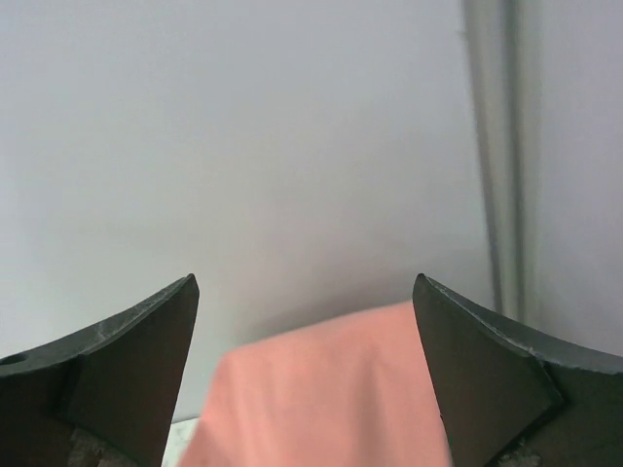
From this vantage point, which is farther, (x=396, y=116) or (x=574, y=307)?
(x=574, y=307)

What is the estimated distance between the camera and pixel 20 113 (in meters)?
0.241

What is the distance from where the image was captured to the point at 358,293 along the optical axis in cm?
38.0

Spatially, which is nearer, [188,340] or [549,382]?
[549,382]

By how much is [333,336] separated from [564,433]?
0.276m

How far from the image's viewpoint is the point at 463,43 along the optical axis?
22.6cm

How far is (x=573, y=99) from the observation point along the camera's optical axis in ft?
0.656

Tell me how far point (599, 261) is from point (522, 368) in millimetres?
200

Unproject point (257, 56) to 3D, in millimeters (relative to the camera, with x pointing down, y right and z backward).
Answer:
(-106, -31, -227)

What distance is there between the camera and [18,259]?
1.063 ft

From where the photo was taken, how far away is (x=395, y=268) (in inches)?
14.05

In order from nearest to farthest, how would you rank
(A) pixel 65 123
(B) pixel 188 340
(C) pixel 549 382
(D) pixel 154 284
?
(C) pixel 549 382, (B) pixel 188 340, (A) pixel 65 123, (D) pixel 154 284

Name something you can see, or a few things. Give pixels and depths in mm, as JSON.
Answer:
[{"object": "pink shirt", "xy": [321, 390], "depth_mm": 320}]

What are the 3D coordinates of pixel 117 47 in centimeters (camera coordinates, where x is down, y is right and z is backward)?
(-10.9, -11.2, -21.9)

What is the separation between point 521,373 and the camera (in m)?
0.075

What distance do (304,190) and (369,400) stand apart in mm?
177

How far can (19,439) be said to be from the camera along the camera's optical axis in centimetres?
6.1

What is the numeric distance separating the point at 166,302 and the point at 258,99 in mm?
164
